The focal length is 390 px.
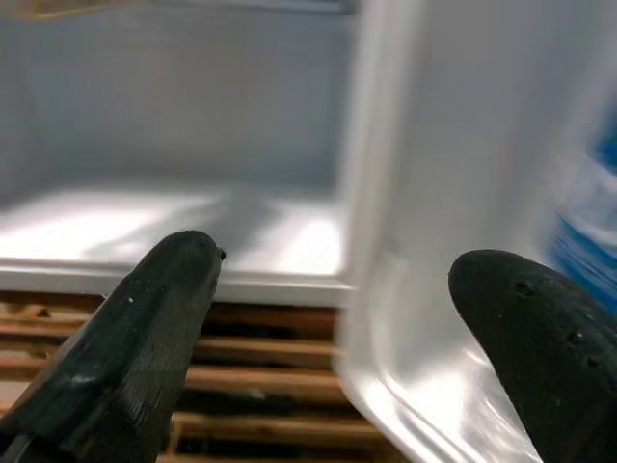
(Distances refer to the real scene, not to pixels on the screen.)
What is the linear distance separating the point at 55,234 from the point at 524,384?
35.9 cm

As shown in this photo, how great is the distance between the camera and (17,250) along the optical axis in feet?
1.042

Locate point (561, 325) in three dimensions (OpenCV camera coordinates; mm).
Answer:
(43, 16, 65)

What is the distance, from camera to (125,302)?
6.5cm

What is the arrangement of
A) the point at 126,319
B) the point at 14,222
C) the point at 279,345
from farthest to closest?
the point at 14,222, the point at 279,345, the point at 126,319

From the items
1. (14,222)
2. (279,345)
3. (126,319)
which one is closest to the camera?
(126,319)

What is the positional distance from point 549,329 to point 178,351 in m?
0.067

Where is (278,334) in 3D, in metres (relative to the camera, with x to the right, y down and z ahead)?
(-0.024, 0.083, 0.304)

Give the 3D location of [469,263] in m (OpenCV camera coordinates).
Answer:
(0.038, 0.009, 0.093)

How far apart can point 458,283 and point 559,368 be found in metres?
0.034

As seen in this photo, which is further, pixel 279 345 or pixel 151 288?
pixel 279 345

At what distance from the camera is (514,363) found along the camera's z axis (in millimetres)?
78

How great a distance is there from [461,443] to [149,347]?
132mm

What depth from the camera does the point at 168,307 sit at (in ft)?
0.225

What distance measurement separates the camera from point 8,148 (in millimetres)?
402

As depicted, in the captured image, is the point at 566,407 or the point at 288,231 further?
the point at 288,231

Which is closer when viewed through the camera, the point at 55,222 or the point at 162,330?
the point at 162,330

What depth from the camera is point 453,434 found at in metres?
0.148

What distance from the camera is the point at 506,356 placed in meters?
0.081

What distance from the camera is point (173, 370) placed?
71 mm

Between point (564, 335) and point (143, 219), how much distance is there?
0.341m

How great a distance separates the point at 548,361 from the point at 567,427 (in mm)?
11

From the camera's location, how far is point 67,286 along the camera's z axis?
321 mm
